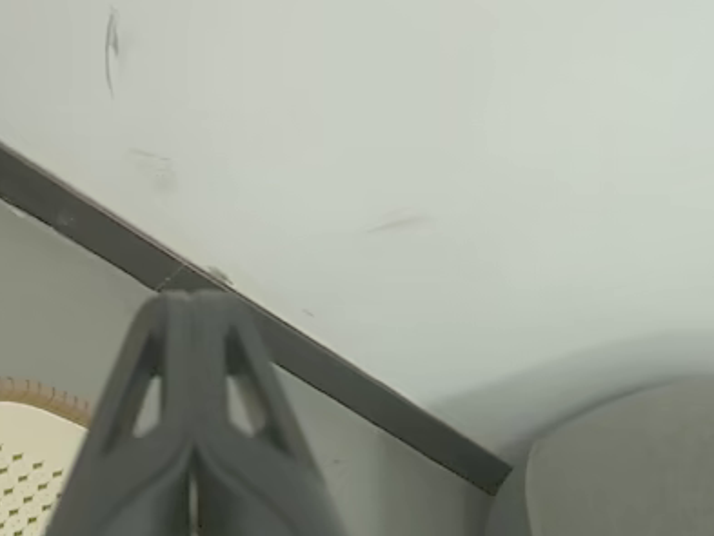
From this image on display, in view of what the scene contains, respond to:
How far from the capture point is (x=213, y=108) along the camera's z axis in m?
0.604

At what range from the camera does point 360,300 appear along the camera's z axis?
2.432ft

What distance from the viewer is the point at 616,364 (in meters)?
0.787

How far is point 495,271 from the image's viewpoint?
713 millimetres

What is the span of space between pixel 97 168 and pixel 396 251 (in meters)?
0.237

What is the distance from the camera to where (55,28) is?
556 millimetres

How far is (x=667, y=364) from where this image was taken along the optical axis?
2.570 ft

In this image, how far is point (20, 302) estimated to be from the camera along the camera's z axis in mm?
595

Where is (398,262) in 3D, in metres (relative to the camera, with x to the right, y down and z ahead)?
(0.031, -0.006, 0.709)

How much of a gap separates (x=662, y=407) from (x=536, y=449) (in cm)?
10.9

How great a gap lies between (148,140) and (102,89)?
5.2 cm

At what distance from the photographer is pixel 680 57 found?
0.580 metres

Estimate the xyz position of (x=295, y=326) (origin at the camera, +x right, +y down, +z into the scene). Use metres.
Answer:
(-0.053, 0.048, 0.762)

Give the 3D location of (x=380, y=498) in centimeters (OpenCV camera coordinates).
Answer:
(1.7, 19.4, 78.7)

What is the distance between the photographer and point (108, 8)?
54.7cm

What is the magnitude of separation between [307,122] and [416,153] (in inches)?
3.13

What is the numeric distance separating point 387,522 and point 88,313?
31.6cm
